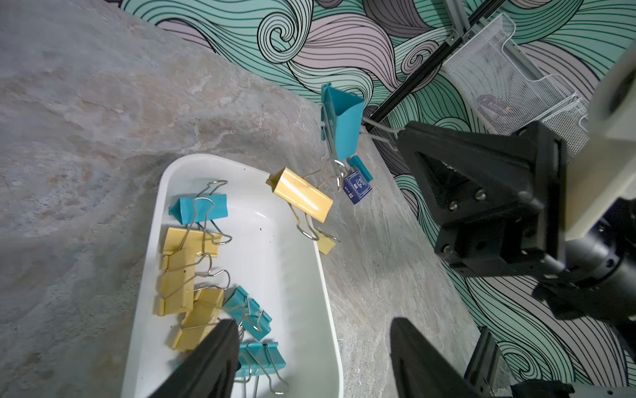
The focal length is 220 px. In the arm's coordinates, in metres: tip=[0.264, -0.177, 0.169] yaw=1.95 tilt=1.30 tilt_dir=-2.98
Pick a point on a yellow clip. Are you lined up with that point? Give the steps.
Yellow clip: pixel (290, 187)
Spot straight below the gripper: (200, 377)
Error right in the image: about -0.009 m (as if seen from straight overhead; perspective puts the point's pixel right of the landing spot)
Error up in the image: about 0.090 m
Image right, in the arm's axes = (cos(yaw), sin(yaw)) = (cos(1.95), sin(1.95)) = (-0.370, 0.929)
Image up, in the arm's axes = (-sin(yaw), cos(yaw)) = (-0.929, -0.370)
Move = error right * image right + error up * image up = -0.009 * (-0.370, 0.929) + 0.090 * (-0.929, -0.370) = (-0.080, -0.042) m
Goal = tip + move = (0.264, -0.177) + (-0.080, -0.042) = (0.184, -0.219) m
Length of the move = sqrt((-0.080)^2 + (-0.042)^2) = 0.090 m
Lined up (within 0.02 m)? 0.090 >= 0.02, so no
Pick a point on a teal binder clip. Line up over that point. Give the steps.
Teal binder clip: pixel (241, 307)
Spot straight below the gripper: (200, 377)
Error right in the image: about 0.018 m
Error up in the image: about 0.052 m
Image right, in the arm's axes = (cos(yaw), sin(yaw)) = (cos(1.95), sin(1.95)) = (-0.370, 0.929)
Image up, in the arm's axes = (-sin(yaw), cos(yaw)) = (-0.929, -0.370)
Move = error right * image right + error up * image up = 0.018 * (-0.370, 0.929) + 0.052 * (-0.929, -0.370) = (-0.055, -0.003) m
Goal = tip + move = (0.264, -0.177) + (-0.055, -0.003) = (0.209, -0.180) m
Length of the move = sqrt((-0.055)^2 + (-0.003)^2) = 0.055 m
Lined up to begin with (within 0.02 m)? 0.055 >= 0.02, so no
